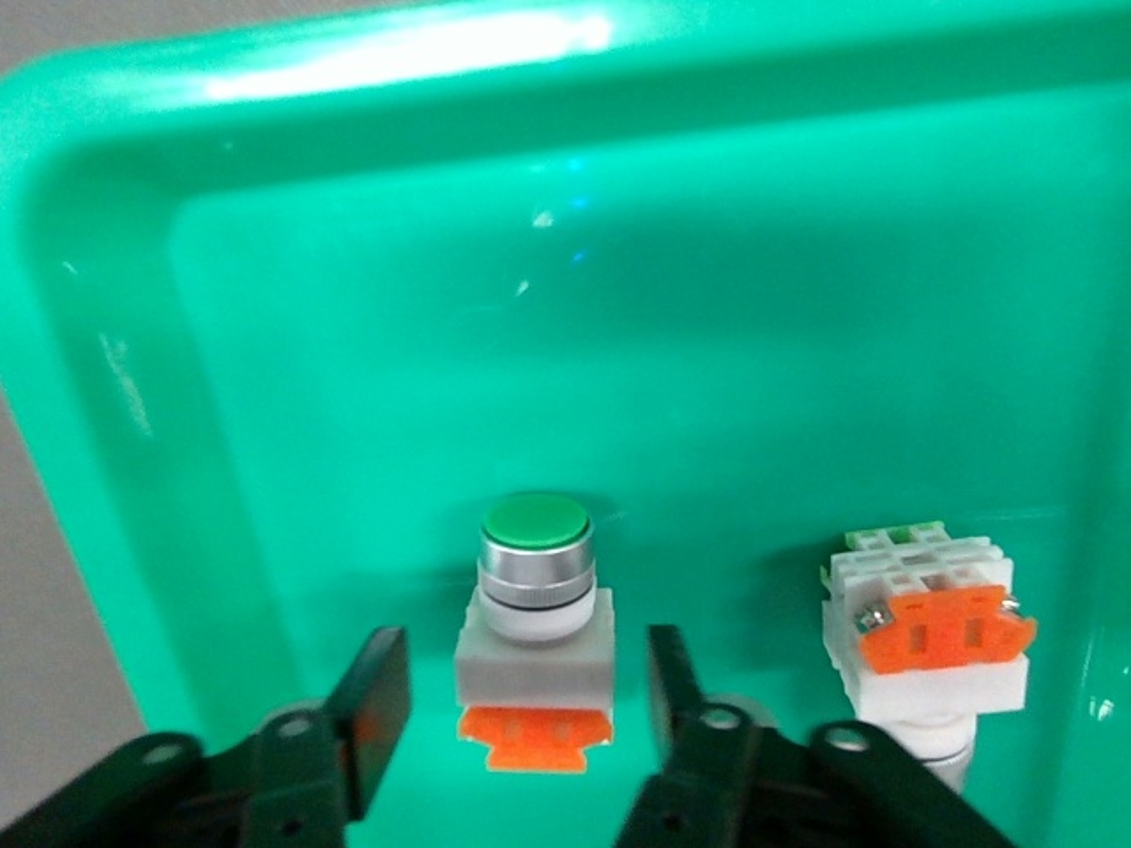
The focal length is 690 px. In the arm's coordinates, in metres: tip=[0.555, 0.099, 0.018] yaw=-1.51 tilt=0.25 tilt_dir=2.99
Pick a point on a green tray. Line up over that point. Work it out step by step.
Green tray: pixel (760, 278)
Where the gripper would land: (527, 690)
Offset right in the picture ≈ 0.053 m
Offset up in the picture ≈ 0.095 m
Picture right, in the arm's axes = (cos(yaw), sin(yaw)) = (cos(-1.51), sin(-1.51)) = (0.061, -0.998)
Picture up, in the arm's axes = (-sin(yaw), cos(yaw)) = (0.998, 0.061)
Move = offset right × picture right + offset up × picture up = 0.053 × (0.061, -0.998) + 0.095 × (0.998, 0.061) = (0.098, -0.047) m
Goal = tip + move = (0.555, 0.099) + (0.098, -0.047) = (0.653, 0.052) m
Length of the move = √(0.098² + (-0.047)²) = 0.109 m
Lined up to begin with (within 0.02 m)? 0.109 ≥ 0.02, so no
